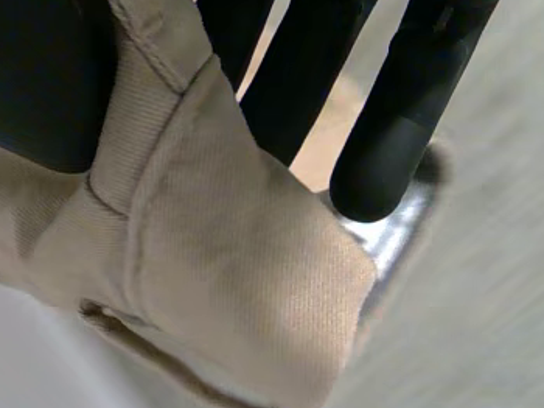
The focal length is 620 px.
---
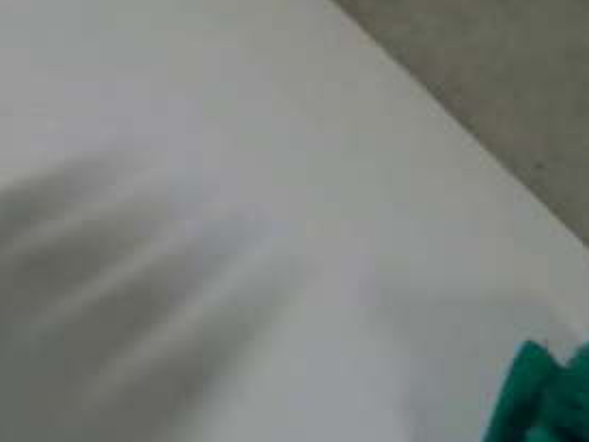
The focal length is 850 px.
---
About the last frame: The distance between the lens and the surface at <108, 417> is 22.4 cm.
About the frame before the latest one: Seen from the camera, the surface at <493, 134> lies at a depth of 59.0 cm.
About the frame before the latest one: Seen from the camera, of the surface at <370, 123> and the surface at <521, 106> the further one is the surface at <521, 106>.
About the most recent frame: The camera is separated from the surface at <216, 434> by 25.0 cm.
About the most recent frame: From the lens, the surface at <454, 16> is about 65.3 cm away.
